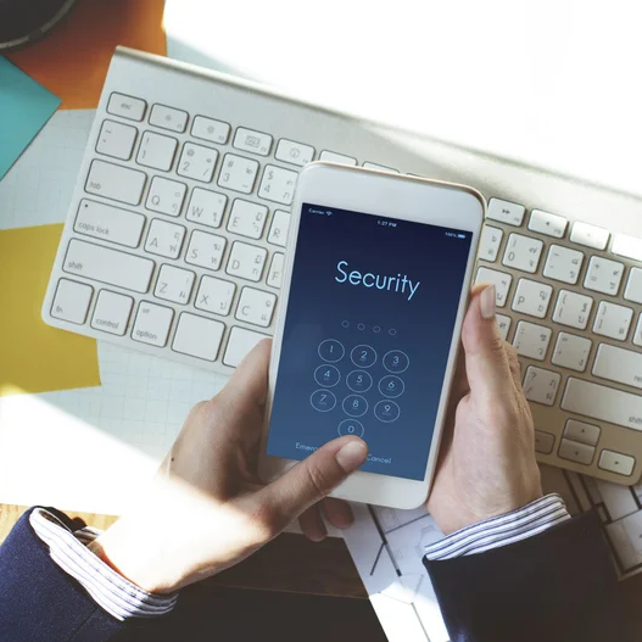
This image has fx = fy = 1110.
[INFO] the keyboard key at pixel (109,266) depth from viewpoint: 476 millimetres
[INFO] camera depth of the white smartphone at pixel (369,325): 440 millimetres
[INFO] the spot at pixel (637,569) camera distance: 474 millimetres
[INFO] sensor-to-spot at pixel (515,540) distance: 458 millimetres
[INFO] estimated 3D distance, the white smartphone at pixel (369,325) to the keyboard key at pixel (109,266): 118 millimetres
